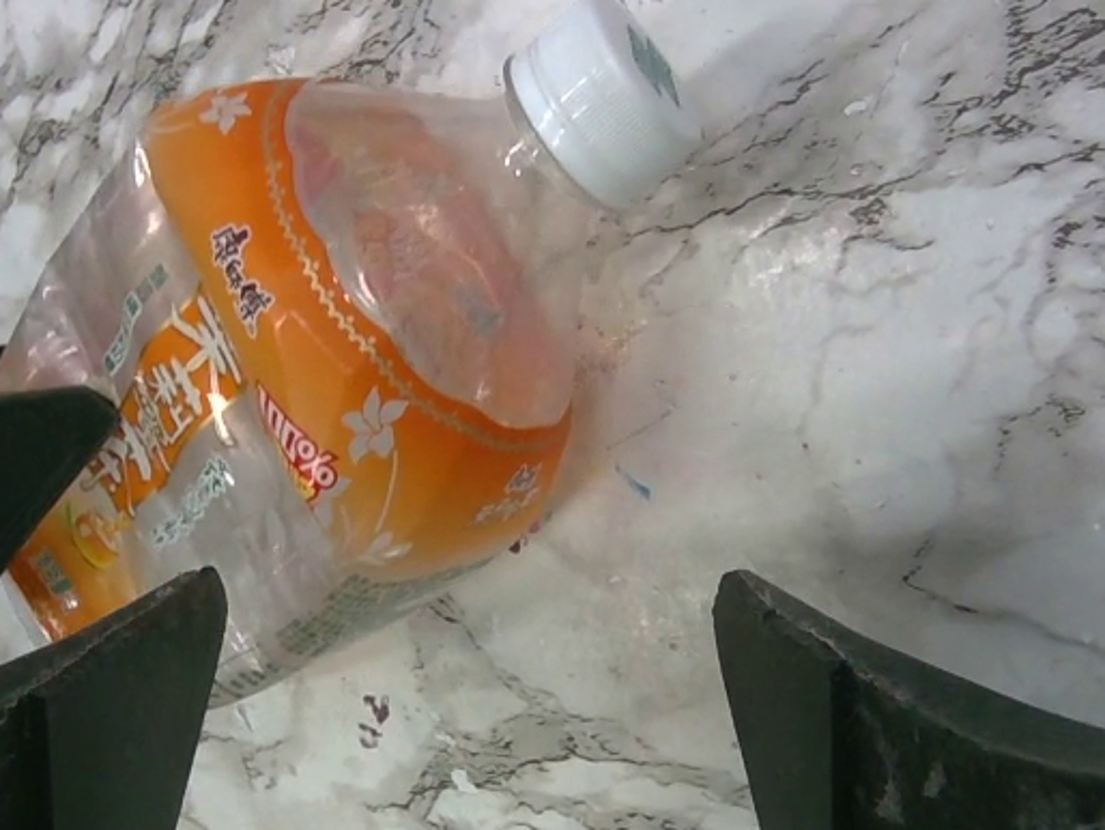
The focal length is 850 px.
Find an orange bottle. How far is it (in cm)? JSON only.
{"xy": [317, 287], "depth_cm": 13.7}
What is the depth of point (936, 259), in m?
0.14
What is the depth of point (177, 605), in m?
0.13
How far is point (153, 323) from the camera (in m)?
0.17
